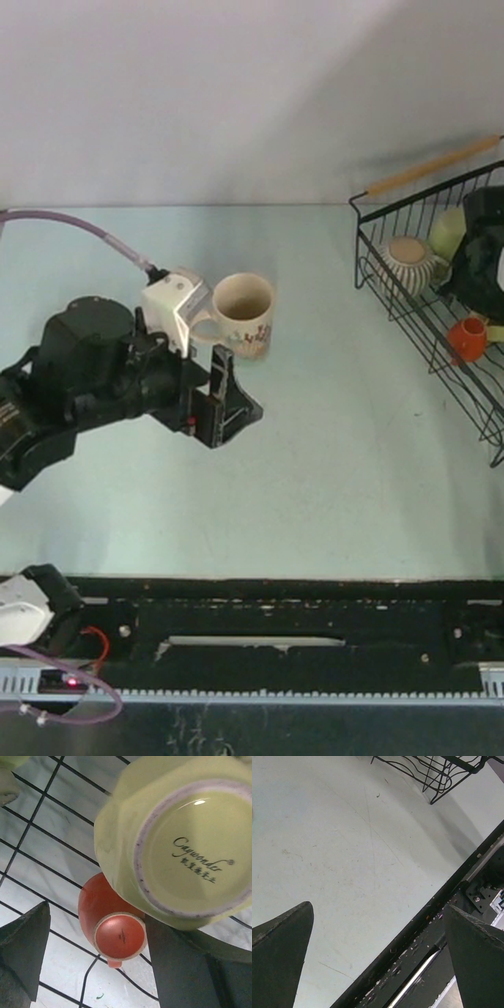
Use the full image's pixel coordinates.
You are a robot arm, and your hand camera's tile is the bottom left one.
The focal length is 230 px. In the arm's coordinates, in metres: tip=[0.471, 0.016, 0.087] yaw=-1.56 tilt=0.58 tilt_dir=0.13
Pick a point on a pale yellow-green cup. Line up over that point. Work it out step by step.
Pale yellow-green cup: pixel (195, 845)
Going straight down, the gripper lands at: (98, 902)
Gap right in the picture ≈ 0.039 m
Gap up in the picture ≈ 0.051 m
Picture right, in the arm's axes = (cos(yaw), sin(yaw)) = (cos(-1.56), sin(-1.56)) = (0.011, -1.000)
Picture up, in the arm's axes = (-sin(yaw), cos(yaw)) = (1.000, 0.011)
Move = gap right × picture right + gap up × picture up = 0.039 × (0.011, -1.000) + 0.051 × (1.000, 0.011) = (0.051, -0.038) m
Goal = tip + move = (0.471, 0.016) + (0.051, -0.038) = (0.522, -0.022) m
Distance to move = √(0.051² + (-0.038)²) = 0.064 m
Lined up to begin with (within 0.02 m)? 0.064 ≥ 0.02, so no
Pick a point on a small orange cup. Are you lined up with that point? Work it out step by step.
Small orange cup: pixel (114, 926)
Going straight down, the gripper lands at: (98, 902)
Gap right in the picture ≈ 0.012 m
Gap up in the picture ≈ -0.011 m
Picture right, in the arm's axes = (cos(yaw), sin(yaw)) = (cos(-1.56), sin(-1.56)) = (0.011, -1.000)
Picture up, in the arm's axes = (-sin(yaw), cos(yaw)) = (1.000, 0.011)
Move = gap right × picture right + gap up × picture up = 0.012 × (0.011, -1.000) + (-0.011) × (1.000, 0.011) = (-0.011, -0.012) m
Goal = tip + move = (0.471, 0.016) + (-0.011, -0.012) = (0.460, 0.004) m
Distance to move = √((-0.011)² + (-0.012)²) = 0.016 m
Lined up (within 0.02 m)? 0.016 < 0.02, so yes
